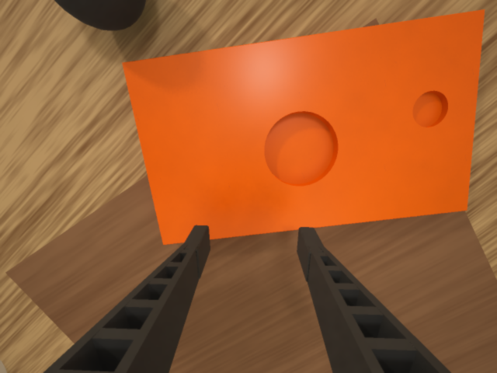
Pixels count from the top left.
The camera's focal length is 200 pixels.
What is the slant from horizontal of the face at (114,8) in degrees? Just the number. 77
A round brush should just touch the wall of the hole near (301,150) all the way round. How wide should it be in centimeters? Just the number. 4.9
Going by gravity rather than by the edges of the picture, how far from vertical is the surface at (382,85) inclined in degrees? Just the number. 90
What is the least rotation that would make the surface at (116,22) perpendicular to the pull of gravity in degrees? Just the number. 87
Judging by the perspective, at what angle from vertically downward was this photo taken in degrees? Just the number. 11
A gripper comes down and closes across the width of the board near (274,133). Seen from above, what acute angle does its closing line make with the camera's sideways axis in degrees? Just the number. 80
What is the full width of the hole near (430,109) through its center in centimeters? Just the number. 2.2
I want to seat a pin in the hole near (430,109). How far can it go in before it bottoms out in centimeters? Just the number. 0.4
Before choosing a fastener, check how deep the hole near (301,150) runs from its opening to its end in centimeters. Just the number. 0.8
